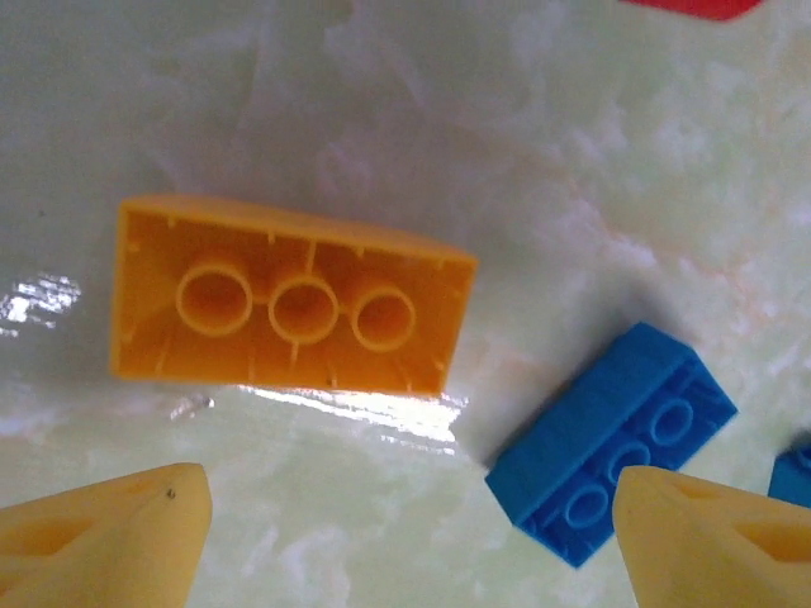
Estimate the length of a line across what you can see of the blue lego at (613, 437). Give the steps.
True size ~ 6.4 cm
Endpoints: (521, 528), (696, 356)
Size in pixels = sqrt((696 - 521)**2 + (528 - 356)**2) = 245 px
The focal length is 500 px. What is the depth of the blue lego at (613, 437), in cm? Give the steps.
Distance from the camera = focal length * true size / size in pixels = 500 * 6.4 / 245 = 13.1 cm
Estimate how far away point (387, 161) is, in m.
0.11
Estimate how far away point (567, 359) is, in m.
0.14
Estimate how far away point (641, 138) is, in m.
0.13
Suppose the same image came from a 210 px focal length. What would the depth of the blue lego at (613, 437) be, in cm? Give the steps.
Distance from the camera = focal length * true size / size in pixels = 210 * 6.4 / 245 = 5.5 cm
